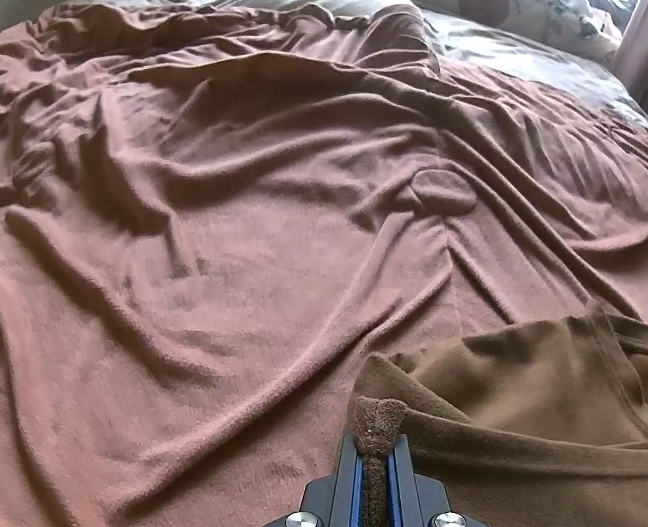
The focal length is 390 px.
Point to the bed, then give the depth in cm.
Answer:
(176, 283), 22.2 cm

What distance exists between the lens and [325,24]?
530mm

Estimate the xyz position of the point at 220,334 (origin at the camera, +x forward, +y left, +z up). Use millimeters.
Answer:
(198, 55, -36)

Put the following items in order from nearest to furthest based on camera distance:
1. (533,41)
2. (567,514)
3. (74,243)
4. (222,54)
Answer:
1. (567,514)
2. (74,243)
3. (222,54)
4. (533,41)

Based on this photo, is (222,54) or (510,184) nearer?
(510,184)

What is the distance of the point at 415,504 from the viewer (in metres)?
0.074

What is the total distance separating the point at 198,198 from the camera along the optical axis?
276 millimetres

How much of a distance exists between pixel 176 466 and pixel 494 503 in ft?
0.440

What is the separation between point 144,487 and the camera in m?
0.132

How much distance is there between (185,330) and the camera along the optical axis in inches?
7.77

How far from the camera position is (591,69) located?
35.80 inches

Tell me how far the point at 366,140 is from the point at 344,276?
6.15 inches

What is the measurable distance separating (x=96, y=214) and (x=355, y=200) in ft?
0.649

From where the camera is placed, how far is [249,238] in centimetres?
25.5

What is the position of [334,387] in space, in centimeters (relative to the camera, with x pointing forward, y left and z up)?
(18.1, -0.5, -5.9)

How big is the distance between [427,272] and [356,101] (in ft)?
0.664

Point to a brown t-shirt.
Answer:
(622, 475)

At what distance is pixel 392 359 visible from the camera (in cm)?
18.8

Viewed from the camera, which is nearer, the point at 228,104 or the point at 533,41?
the point at 228,104
